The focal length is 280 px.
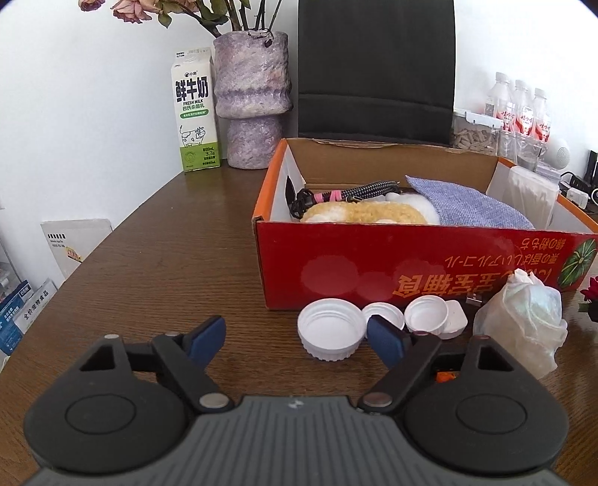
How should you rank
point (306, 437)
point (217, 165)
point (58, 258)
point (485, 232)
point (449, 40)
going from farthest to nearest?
point (58, 258), point (217, 165), point (449, 40), point (485, 232), point (306, 437)

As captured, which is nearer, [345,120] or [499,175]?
[499,175]

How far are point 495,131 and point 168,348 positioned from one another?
541 millimetres

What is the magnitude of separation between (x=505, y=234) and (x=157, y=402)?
0.652ft

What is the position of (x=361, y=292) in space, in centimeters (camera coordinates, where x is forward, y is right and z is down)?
(17.7, 4.2, 2.7)

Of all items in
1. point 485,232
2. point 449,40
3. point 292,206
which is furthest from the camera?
point 449,40

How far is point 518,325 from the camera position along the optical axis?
0.344ft

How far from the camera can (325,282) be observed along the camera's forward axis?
0.569 feet

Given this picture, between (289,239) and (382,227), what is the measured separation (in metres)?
0.052

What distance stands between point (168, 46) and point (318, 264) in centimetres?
58.9

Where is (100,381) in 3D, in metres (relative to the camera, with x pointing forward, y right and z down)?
(0.055, -0.053, 0.035)

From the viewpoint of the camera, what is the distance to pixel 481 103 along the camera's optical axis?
434 millimetres

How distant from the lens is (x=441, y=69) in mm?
327

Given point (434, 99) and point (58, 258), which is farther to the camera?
point (58, 258)

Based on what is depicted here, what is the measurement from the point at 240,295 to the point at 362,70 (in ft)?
1.238

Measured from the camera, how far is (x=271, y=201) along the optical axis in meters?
0.184

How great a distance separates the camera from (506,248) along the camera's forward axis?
15.2 centimetres

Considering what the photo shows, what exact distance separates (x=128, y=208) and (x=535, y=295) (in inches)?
32.46

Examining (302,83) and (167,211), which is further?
(302,83)

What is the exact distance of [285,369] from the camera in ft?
0.504

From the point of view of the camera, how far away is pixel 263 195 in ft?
0.587

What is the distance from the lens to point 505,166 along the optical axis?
0.313 meters

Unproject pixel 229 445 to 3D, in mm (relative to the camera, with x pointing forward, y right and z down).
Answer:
(43, -13, 38)
